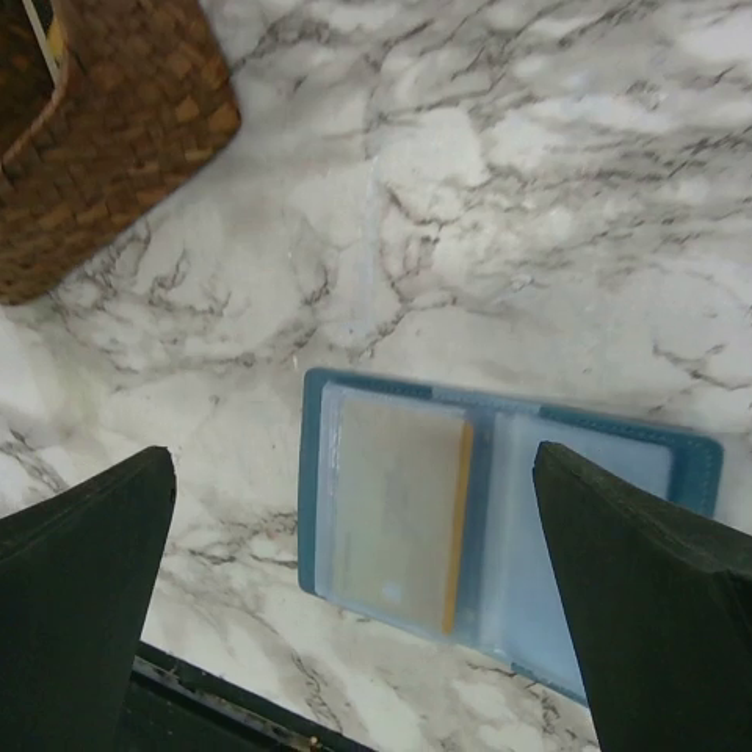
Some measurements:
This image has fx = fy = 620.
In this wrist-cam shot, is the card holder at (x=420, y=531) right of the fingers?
Yep
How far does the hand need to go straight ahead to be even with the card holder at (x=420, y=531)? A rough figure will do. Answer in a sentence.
In the pointing direction, the distance still to close between the jaws and the card holder at (x=420, y=531) is 1 inch.
